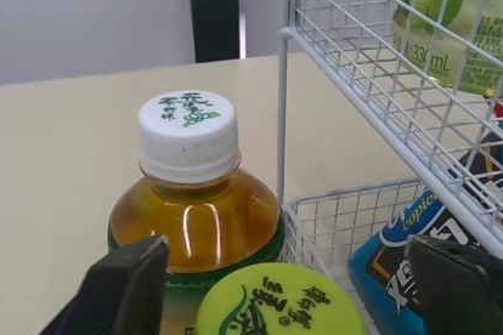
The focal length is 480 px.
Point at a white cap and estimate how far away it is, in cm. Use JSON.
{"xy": [190, 145], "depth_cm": 13.4}
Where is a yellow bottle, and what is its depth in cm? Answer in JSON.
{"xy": [195, 198], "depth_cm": 14.8}
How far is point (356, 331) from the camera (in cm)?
7.7
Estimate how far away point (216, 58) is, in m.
0.70
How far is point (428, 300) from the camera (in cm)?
10.0
